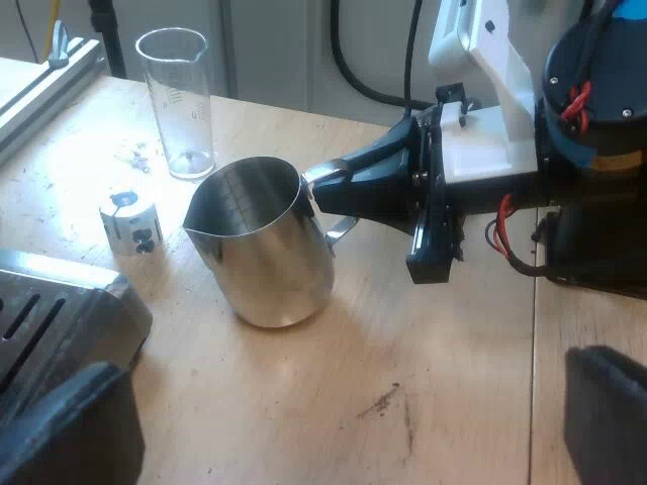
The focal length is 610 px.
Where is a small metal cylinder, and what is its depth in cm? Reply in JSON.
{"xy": [131, 222], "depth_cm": 45.1}
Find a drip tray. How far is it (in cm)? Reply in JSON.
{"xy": [71, 315], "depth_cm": 35.2}
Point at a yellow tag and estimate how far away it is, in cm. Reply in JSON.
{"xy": [630, 161], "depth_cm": 29.4}
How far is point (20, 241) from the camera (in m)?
0.472
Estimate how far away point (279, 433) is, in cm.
36.8
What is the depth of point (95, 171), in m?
0.538
